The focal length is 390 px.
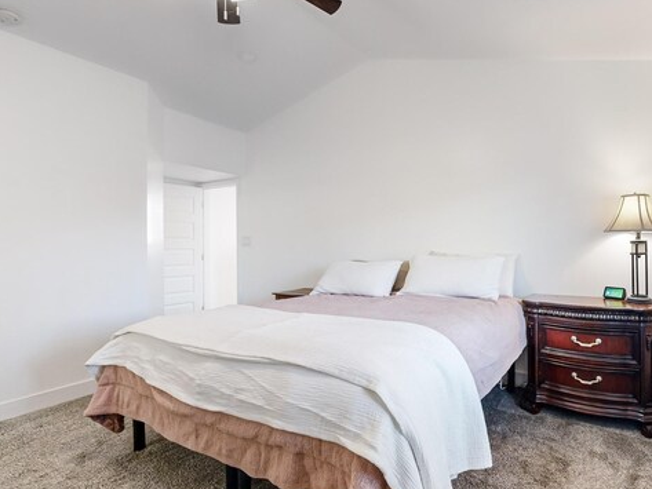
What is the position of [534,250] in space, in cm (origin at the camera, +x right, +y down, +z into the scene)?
(163, 4, 286)

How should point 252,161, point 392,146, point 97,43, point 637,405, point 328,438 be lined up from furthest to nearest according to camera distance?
point 252,161 > point 392,146 > point 97,43 > point 637,405 > point 328,438

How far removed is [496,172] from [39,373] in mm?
3672

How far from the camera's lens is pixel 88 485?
1889 millimetres

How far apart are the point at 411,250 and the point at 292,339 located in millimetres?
2123

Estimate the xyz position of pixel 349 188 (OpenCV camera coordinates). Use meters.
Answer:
(0.25, -0.56, 3.83)

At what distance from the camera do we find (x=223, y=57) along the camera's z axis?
3307 millimetres

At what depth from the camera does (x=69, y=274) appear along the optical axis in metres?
3.08

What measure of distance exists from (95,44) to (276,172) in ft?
6.22

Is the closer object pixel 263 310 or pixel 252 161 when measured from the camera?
pixel 263 310

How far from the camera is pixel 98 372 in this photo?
2085 mm

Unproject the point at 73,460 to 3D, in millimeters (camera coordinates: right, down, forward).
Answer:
(-1260, 1098, 2126)

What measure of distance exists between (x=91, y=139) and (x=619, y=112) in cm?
393

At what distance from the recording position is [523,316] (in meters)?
2.48

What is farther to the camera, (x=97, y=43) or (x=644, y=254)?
(x=97, y=43)

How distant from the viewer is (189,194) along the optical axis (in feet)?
17.1

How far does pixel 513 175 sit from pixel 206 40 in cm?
260

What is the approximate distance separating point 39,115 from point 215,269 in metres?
3.19

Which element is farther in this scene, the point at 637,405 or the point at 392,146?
the point at 392,146

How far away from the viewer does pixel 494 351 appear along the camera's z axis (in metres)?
1.92

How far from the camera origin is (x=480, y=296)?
8.37 ft

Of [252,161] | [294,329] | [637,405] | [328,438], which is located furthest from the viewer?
[252,161]

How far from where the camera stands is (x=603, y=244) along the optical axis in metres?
2.61
